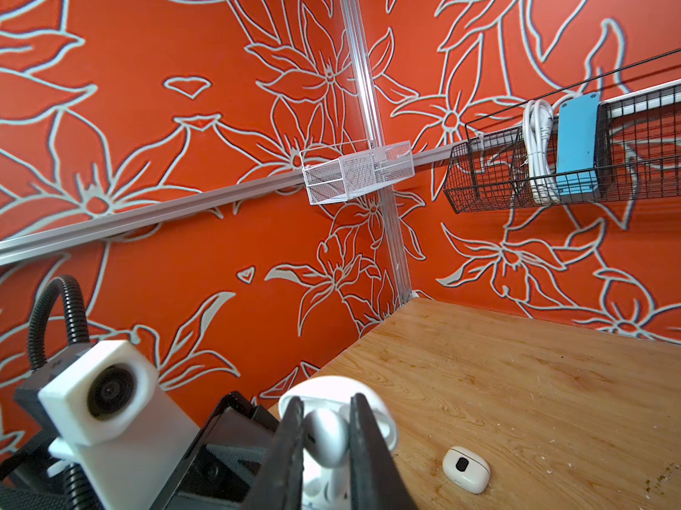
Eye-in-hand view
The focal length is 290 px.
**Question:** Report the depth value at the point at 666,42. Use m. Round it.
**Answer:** About 0.43 metres.

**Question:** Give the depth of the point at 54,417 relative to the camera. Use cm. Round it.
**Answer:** About 11 centimetres.

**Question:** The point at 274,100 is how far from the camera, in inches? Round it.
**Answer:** About 26 inches.

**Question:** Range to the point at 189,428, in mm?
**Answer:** About 169 millimetres.

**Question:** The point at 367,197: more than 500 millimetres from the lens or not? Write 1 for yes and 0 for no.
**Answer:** 1

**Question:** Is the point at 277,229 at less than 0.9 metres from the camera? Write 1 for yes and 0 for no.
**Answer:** 1

